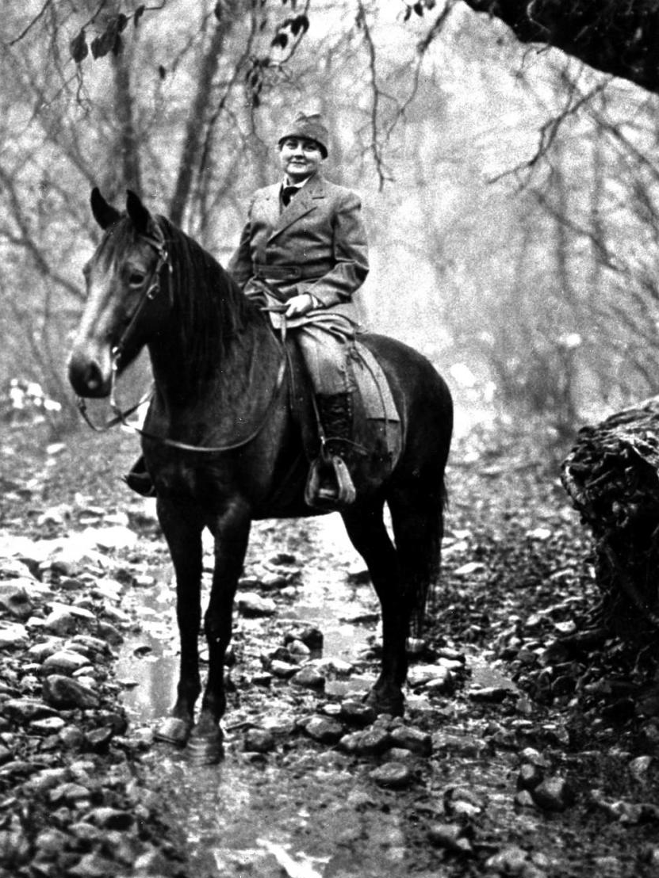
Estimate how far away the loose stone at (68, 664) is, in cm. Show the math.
Opposite edges: (43, 660), (89, 664)
Actual span ≈ 23.5 cm
Span in the image = √((89 - 43)² + (664 - 660)²) = 46 px
Focal length ≈ 1140 px
Distance from the camera = focal length · actual span / span in the image = 1140 · 23.5 / 46 = 582.4 cm
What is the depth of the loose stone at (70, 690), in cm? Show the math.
Opposite edges: (42, 695), (97, 695)
Actual span ≈ 25.9 cm
Span in the image = 97 - 42 = 55 px
Distance from the camera = focal length · actual span / span in the image = 1140 · 25.9 / 55 = 536.8 cm
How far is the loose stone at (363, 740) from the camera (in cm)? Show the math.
Opposite edges: (339, 748), (388, 731)
Actual span ≈ 23.6 cm
Span in the image = √((388 - 339)² + (748 - 731)²) = 52 px
Distance from the camera = focal length · actual span / span in the image = 1140 · 23.6 / 52 = 517.4 cm
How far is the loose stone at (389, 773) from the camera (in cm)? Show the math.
Opposite edges: (369, 775), (413, 775)
Actual span ≈ 18.8 cm
Span in the image = 413 - 369 = 44 px
Distance from the camera = focal length · actual span / span in the image = 1140 · 18.8 / 44 = 487.1 cm
